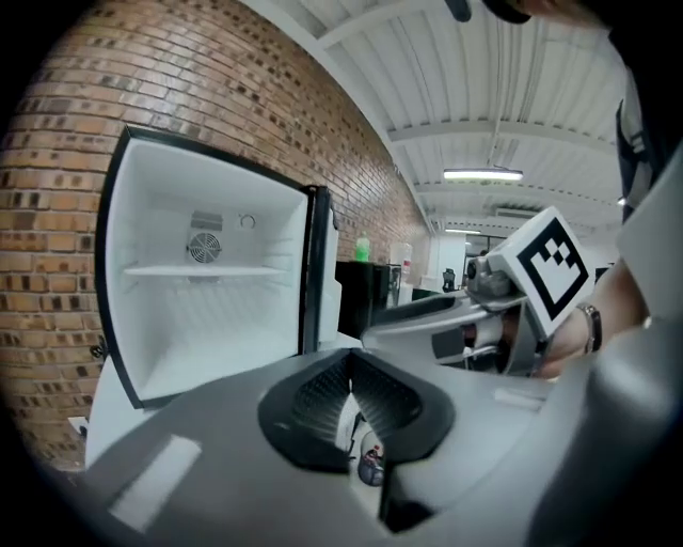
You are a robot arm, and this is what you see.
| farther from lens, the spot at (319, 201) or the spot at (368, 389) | the spot at (319, 201) |
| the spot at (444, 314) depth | 11 centimeters |
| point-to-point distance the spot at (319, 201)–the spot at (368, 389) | 39 centimeters |
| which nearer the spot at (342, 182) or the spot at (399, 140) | the spot at (342, 182) |
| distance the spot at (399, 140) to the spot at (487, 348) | 252 centimeters |
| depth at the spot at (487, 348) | 9 centimeters |
